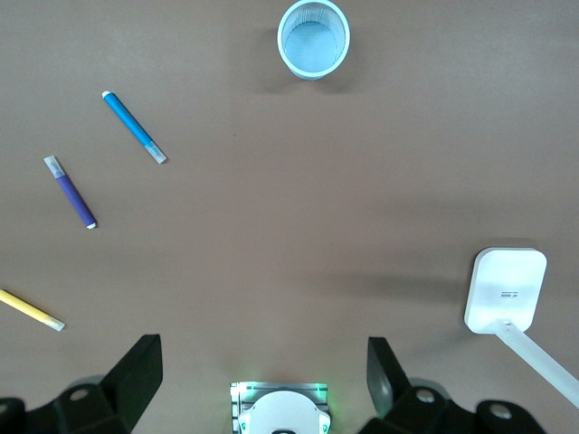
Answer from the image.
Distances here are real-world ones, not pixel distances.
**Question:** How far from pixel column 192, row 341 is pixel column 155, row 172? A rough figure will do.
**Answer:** About 33 centimetres.

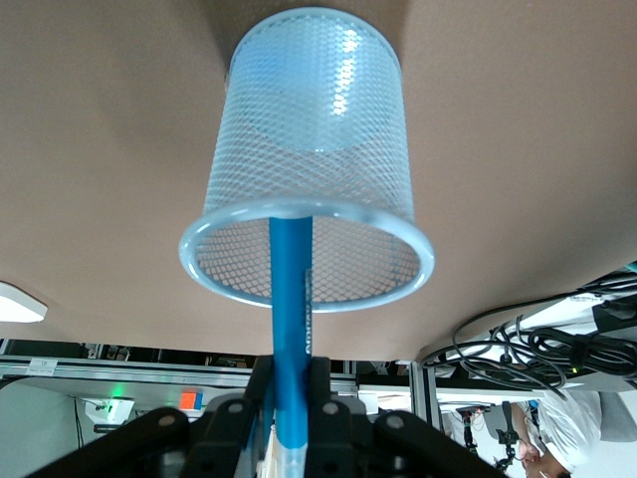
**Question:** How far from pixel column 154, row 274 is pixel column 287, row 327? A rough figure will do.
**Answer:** About 30 centimetres.

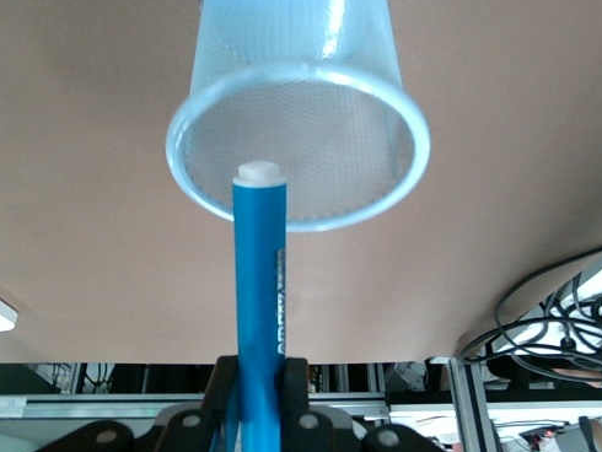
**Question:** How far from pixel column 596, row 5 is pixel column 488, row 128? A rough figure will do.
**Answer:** About 9 centimetres.

